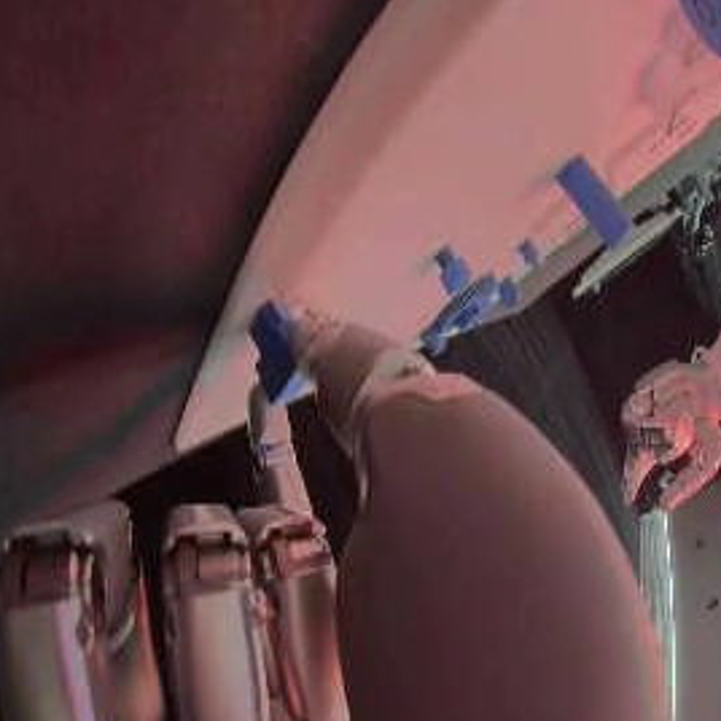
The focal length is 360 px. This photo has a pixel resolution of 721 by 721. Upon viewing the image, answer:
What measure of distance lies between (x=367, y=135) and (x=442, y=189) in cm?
4.1

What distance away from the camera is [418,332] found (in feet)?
1.046

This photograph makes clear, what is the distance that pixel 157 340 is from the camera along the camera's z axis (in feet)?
0.386

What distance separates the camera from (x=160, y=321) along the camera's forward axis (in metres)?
0.112

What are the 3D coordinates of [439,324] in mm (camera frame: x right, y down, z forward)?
(69, -27, 319)

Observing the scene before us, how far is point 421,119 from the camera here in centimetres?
8.4

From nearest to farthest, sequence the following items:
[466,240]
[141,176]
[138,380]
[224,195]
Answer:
[141,176] → [224,195] → [138,380] → [466,240]

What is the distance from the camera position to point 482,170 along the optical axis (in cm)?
12.1

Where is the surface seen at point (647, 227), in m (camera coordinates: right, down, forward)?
(1.247, -0.548, 1.315)

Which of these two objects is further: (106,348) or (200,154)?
(106,348)

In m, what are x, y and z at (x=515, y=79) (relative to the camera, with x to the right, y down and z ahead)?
(0.040, -0.063, 0.086)

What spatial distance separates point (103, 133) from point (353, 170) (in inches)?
2.28

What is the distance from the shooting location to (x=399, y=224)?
4.80 inches

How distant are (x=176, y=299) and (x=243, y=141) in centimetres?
4.8

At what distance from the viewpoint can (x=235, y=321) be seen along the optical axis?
0.129 meters

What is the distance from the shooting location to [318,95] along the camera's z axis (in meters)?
0.086

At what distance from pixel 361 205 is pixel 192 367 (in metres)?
0.090

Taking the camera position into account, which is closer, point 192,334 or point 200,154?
point 200,154

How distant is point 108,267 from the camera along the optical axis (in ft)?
0.272

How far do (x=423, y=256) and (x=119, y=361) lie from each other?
4.79 inches

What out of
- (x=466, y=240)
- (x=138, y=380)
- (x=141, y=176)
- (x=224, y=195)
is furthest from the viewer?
(x=466, y=240)

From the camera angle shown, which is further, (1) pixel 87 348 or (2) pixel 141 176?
(1) pixel 87 348
